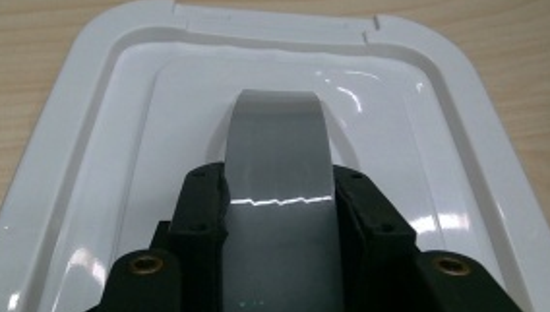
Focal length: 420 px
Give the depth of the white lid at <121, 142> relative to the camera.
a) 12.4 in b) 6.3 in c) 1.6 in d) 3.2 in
b) 6.3 in
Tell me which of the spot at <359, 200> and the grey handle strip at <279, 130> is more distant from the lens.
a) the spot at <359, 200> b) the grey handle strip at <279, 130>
b) the grey handle strip at <279, 130>
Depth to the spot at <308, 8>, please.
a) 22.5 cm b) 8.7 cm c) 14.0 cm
a) 22.5 cm
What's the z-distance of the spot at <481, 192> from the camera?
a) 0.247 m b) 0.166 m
b) 0.166 m
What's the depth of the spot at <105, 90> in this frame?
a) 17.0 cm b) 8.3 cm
a) 17.0 cm
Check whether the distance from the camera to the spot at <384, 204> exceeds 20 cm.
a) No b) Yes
a) No
